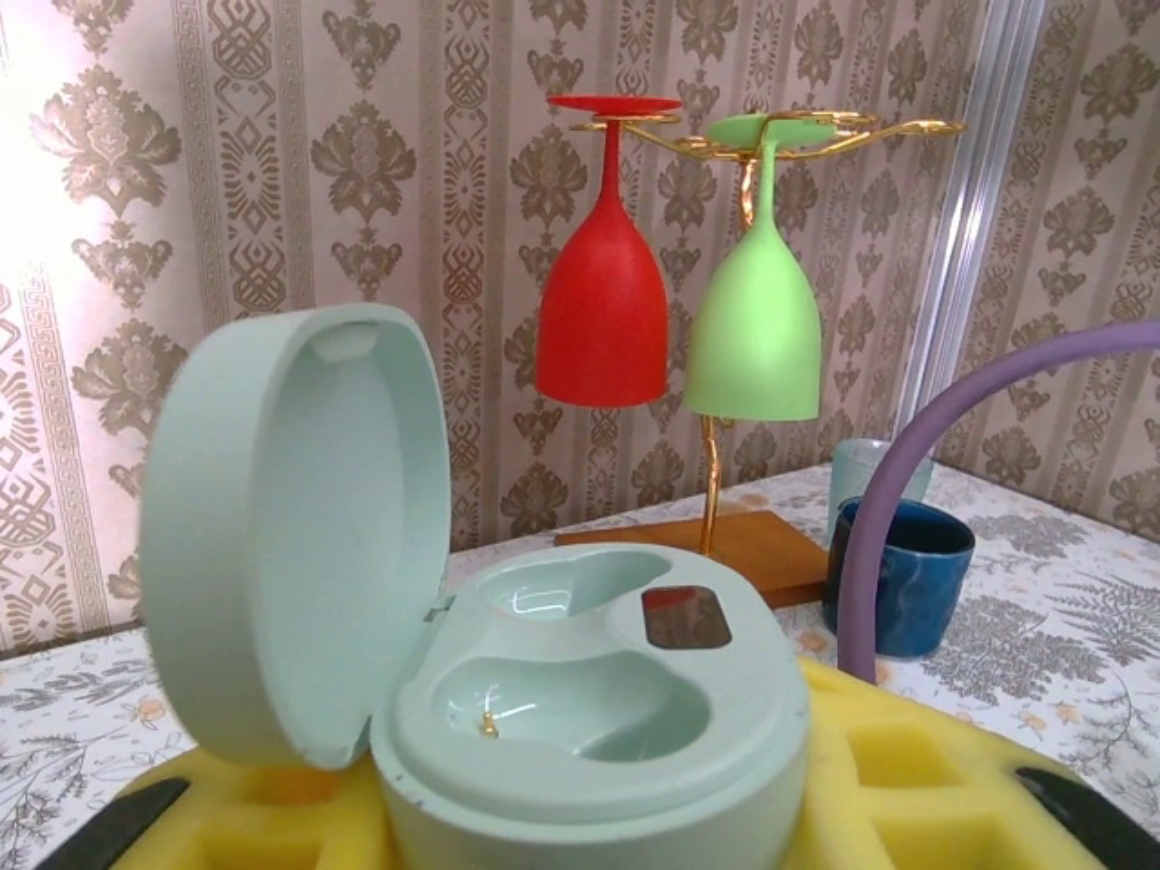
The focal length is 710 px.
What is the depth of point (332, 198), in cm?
45.7
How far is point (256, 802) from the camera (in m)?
0.061
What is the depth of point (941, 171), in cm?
81.3
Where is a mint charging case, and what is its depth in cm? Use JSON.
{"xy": [593, 707], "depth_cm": 6.5}
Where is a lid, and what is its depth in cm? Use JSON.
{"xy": [296, 499], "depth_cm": 7.0}
